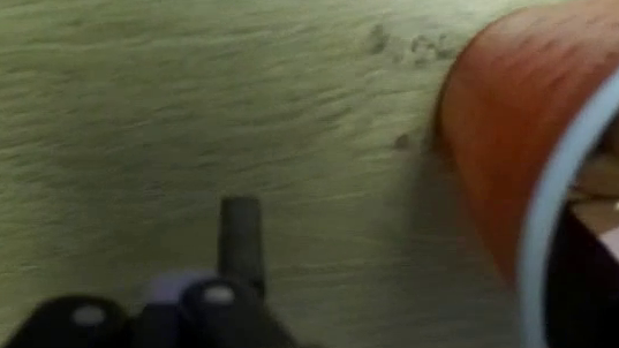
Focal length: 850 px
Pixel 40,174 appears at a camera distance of 250 millimeters.
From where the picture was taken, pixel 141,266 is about 261 millimeters away.
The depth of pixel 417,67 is 254 millimeters.
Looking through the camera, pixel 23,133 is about 246 millimeters away.
